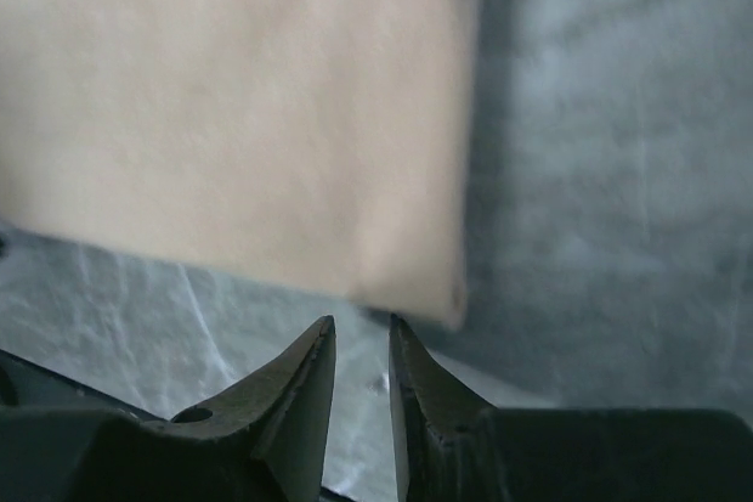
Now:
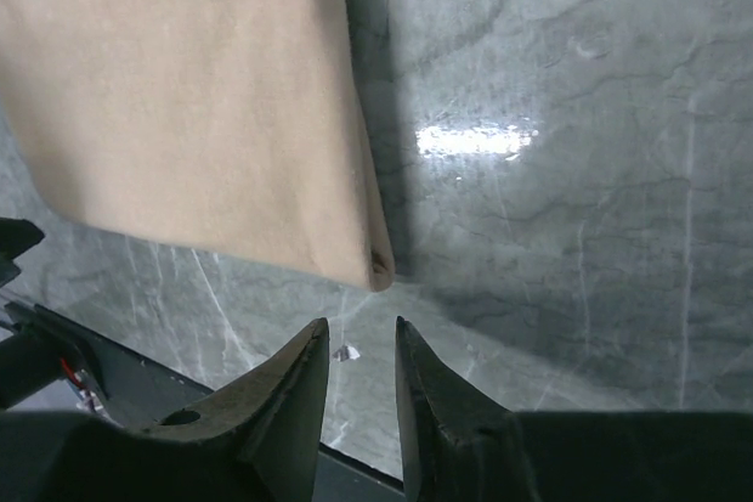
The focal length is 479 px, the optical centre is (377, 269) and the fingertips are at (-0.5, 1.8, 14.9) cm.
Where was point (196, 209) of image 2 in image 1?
[203, 220]
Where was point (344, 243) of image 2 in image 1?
[420, 269]
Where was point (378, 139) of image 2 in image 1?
[482, 125]
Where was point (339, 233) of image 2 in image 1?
[416, 258]
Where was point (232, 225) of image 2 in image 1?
[255, 241]
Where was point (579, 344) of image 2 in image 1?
[713, 376]
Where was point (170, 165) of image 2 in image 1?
[173, 165]
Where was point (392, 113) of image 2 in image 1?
[509, 95]
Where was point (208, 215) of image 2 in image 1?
[220, 228]
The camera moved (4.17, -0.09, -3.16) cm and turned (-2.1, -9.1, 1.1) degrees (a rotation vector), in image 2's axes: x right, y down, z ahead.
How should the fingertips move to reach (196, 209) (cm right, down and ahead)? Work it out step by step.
Match in image 1: (203, 220)
Lens distortion: small
With the camera's turn undone = (203, 220) rotated by (2.1, 9.1, -1.1) degrees = (284, 207)
Parallax in x = 284 - 196 = 88 px
Pixels from centre = 284 - 377 = -93 px
Depth = (focal length · move right - pixels from centre · move ahead) / parallax = (479 · 4.17 - (-93) · (-3.16)) / 88 = (1997.43 - 293.88) / 88 = 1703.55 / 88 = 19.4 cm
Right of the camera = (x - centre x) · depth / focal length = (196 - 377) · 19.4 / 479 = -7.3 cm
Down from the camera = (y - centre y) · depth / focal length = (209 - 269) · 19.4 / 479 = -2.4 cm
Offset = (right, down, depth) - fingertips = (-7.3, -2.4, 19.4) - (-0.5, 1.8, 14.9) = (-6.8, -4.2, 4.5) cm
Between the fingers? no
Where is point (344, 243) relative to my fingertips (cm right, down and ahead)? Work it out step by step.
Match in image 1: (420, 269)
Lens distortion: small
With the camera's turn undone = (420, 269) rotated by (2.1, 9.1, -1.1) degrees = (498, 250)
Parallax in x = 498 - 344 = 154 px
Pixels from centre = 498 - 377 = 121 px
Depth = (focal length · move right - pixels from centre · move ahead) / parallax = (479 · 4.17 - 121 · (-3.16)) / 154 = (1997.43 - (-382.36)) / 154 = 2379.79 / 154 = 15.5 cm
Right of the camera = (x - centre x) · depth / focal length = (344 - 377) · 15.5 / 479 = -1.1 cm
Down from the camera = (y - centre y) · depth / focal length = (243 - 269) · 15.5 / 479 = -0.8 cm
Offset = (right, down, depth) - fingertips = (-1.1, -0.8, 15.5) - (-0.5, 1.8, 14.9) = (-0.6, -2.6, 0.6) cm
Between the fingers? no
